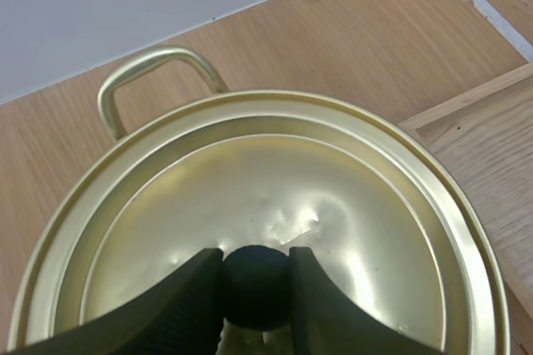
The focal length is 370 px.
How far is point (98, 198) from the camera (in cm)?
14.4
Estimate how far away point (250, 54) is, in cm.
26.5
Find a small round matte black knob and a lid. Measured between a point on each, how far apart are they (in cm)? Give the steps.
Small round matte black knob: pixel (256, 283), depth ≈ 11.2 cm
Lid: pixel (282, 170), depth ≈ 15.0 cm
Offset across the image ≈ 3.5 cm
Depth offset = 15.0 − 11.2 = 3.8 cm
Distance = √(offset across the image² + depth offset²) = √(3.5² + 3.8²) = 5.2 cm
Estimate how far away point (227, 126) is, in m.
0.156
